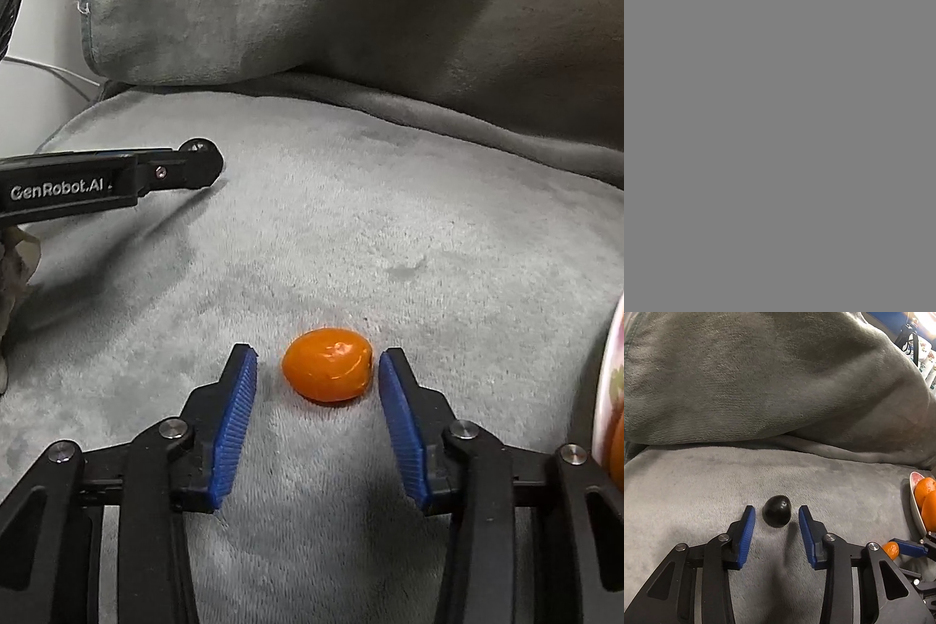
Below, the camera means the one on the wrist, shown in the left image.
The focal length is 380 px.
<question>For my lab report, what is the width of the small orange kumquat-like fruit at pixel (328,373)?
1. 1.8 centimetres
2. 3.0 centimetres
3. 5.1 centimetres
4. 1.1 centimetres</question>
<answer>2</answer>
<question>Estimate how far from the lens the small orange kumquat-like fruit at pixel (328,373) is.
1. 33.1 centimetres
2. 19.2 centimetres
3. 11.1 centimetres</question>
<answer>3</answer>
